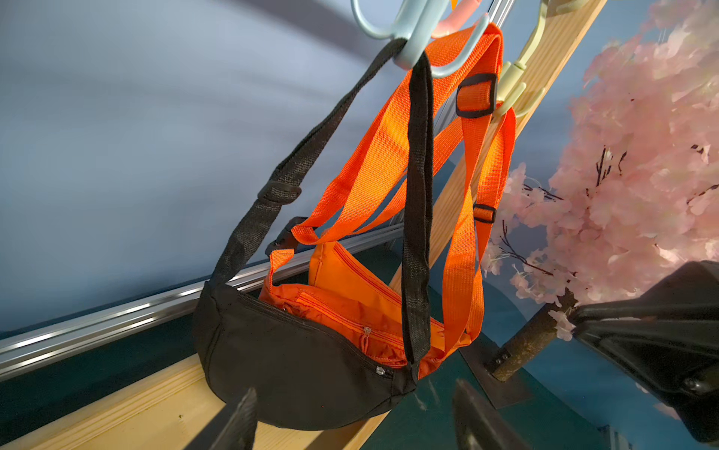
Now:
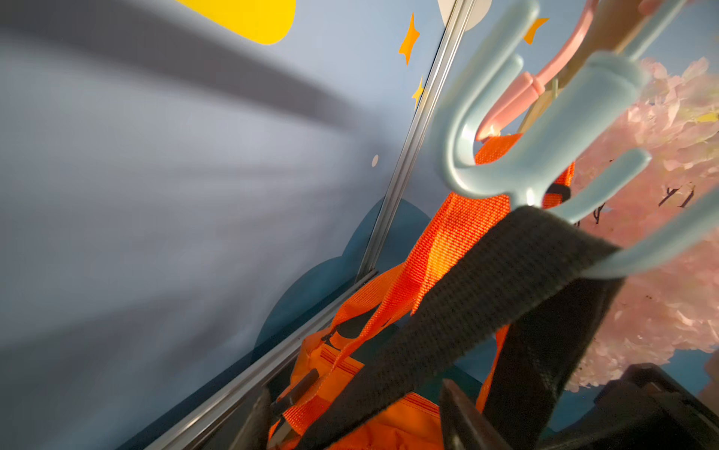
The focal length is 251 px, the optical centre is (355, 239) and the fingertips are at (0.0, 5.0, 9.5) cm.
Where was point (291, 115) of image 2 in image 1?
[329, 44]
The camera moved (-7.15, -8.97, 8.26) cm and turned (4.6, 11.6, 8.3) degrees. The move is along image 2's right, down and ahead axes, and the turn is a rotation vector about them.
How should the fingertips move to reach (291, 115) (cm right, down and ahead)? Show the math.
Match in image 1: (329, 44)
Lens distortion: small, but non-square pixels can throw off triangulation
Depth ≈ 27.5 cm
Right of the camera ≈ -7.1 cm
Down from the camera ≈ -12.7 cm
From the fingertips = (right, down, depth) - fingertips = (-7.1, -12.7, 27.5) - (0.0, 5.0, 9.5) = (-7.1, -17.7, 18.0) cm
Between the fingers? no
